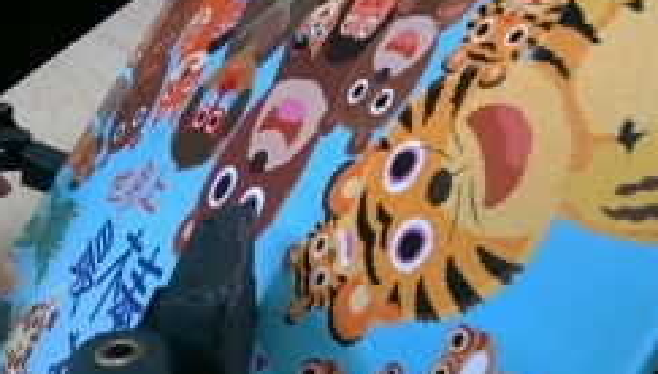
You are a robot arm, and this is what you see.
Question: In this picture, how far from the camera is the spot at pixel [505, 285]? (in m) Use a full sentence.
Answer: From the lens, the spot at pixel [505, 285] is about 0.069 metres away.

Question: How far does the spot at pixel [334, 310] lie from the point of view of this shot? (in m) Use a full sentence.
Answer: The z-distance from the camera to the spot at pixel [334, 310] is 0.088 metres.

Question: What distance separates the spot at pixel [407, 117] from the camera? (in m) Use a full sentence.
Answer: The camera is separated from the spot at pixel [407, 117] by 0.097 metres.

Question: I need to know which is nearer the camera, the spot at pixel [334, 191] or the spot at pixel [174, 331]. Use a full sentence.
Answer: Between the spot at pixel [334, 191] and the spot at pixel [174, 331], the one that comes first in depth is the spot at pixel [174, 331].

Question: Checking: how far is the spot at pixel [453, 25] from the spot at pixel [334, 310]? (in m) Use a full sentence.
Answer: A straight line from the spot at pixel [453, 25] to the spot at pixel [334, 310] would be 0.051 metres long.

